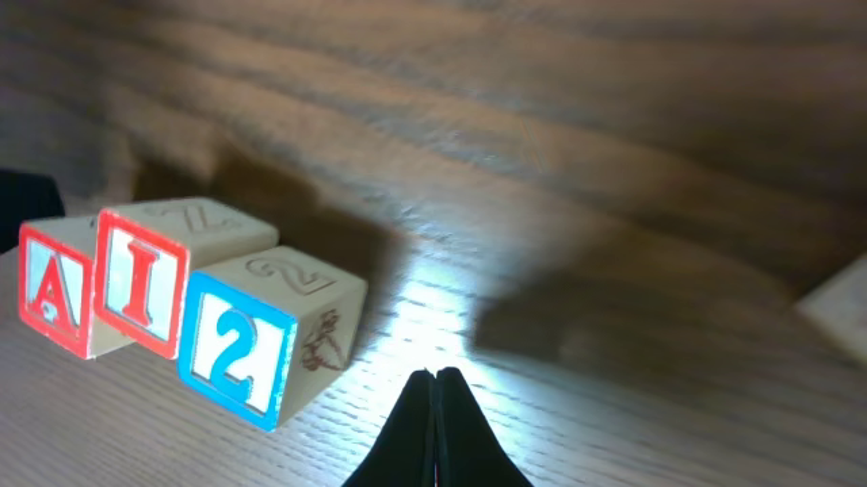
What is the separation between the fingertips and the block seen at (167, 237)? ~2.7 in
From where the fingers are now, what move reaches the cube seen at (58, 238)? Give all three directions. left: 3.8 in / up: 1.0 in / forward: 1.2 in
